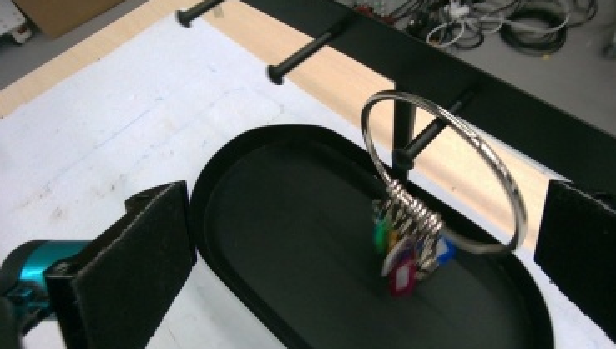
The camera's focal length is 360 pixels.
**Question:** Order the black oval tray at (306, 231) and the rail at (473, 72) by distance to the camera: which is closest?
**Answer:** The rail, I think.

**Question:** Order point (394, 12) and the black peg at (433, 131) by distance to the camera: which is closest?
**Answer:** The black peg at (433, 131), I think.

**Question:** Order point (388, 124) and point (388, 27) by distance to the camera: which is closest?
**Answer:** Point (388, 27), I think.

